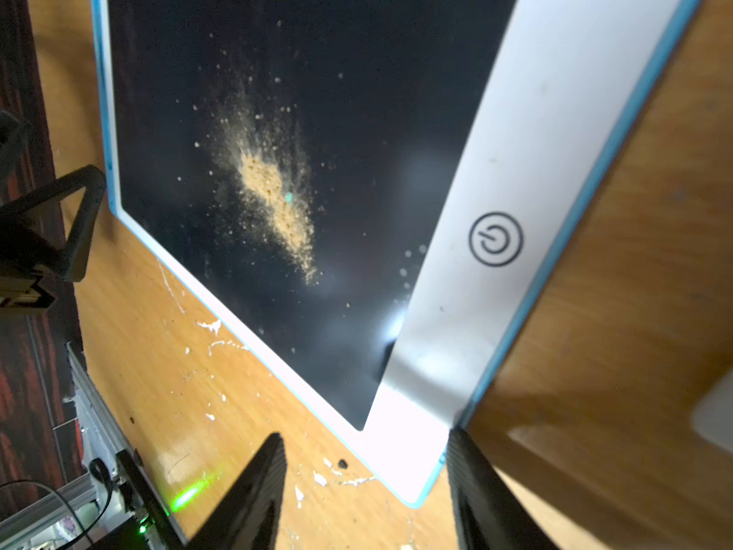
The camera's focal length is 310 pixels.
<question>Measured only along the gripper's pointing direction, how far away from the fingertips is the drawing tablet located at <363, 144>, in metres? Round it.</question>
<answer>0.04</answer>
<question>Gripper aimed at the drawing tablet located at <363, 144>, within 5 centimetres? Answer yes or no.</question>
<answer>no</answer>
